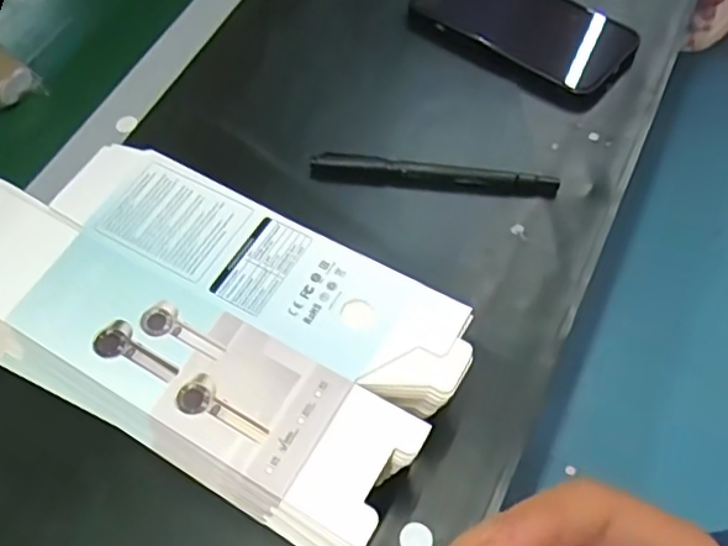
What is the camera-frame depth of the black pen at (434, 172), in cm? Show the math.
Edges: (310, 165), (559, 187)
Actual size across the line of sight ≈ 15.4 cm
Size in the image = √((559 − 310)² + (187 − 165)²) = 250 px
Focal length ≈ 690 px
Depth = focal length × actual size / size in the image = 690 × 15.4 / 250 = 42.5 cm
